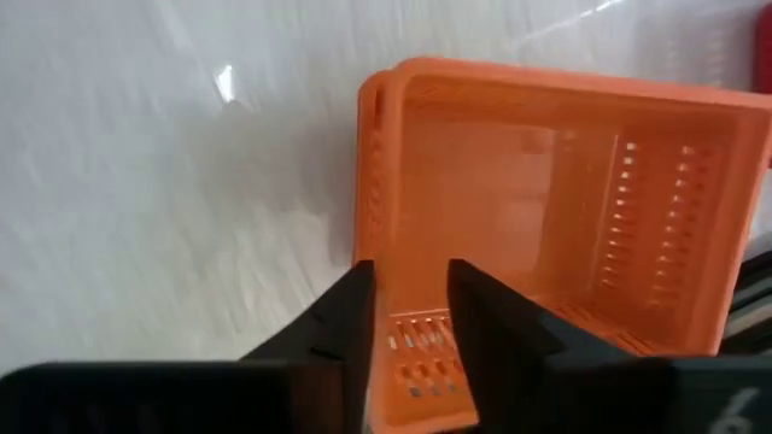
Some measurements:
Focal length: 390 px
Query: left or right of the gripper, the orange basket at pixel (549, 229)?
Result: right
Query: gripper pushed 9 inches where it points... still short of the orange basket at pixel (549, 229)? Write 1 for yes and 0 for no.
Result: 0
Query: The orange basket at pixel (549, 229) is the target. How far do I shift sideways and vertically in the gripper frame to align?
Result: right by 3.0 inches, then down by 0.8 inches
